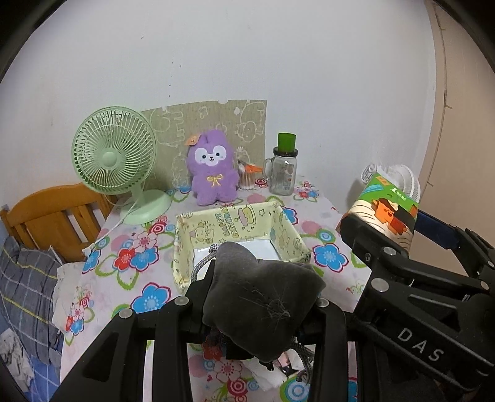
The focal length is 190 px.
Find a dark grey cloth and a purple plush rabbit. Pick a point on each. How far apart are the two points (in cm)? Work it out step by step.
Dark grey cloth: pixel (260, 294), depth ≈ 7.5 cm
Purple plush rabbit: pixel (213, 168), depth ≈ 50.8 cm
Offset across the image ≈ 19.4 cm
Depth offset = 50.8 - 7.5 = 43.3 cm
Straight-line distance = sqrt(offset across the image^2 + depth offset^2) = sqrt(19.4^2 + 43.3^2) = 47.4 cm
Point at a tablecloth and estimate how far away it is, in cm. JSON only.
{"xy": [148, 247], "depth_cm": 40.0}
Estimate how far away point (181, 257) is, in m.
0.273
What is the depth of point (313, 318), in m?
0.072
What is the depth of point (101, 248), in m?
0.382
